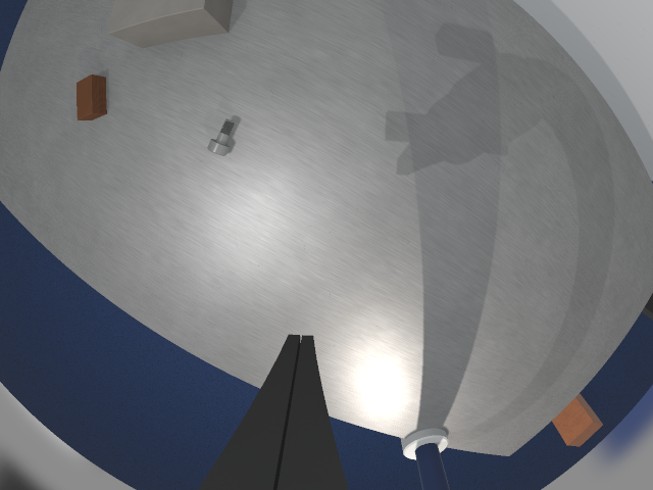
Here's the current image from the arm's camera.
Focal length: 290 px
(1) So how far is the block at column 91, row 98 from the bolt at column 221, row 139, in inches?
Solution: 7.8 inches
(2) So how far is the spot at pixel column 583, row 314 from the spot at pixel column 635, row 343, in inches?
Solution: 92.9 inches
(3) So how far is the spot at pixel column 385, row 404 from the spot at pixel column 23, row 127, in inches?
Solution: 30.9 inches
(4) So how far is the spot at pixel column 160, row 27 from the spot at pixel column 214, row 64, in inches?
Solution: 3.1 inches
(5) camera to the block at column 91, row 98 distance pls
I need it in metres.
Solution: 0.243 metres
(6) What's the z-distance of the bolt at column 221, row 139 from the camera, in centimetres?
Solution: 27.7 centimetres
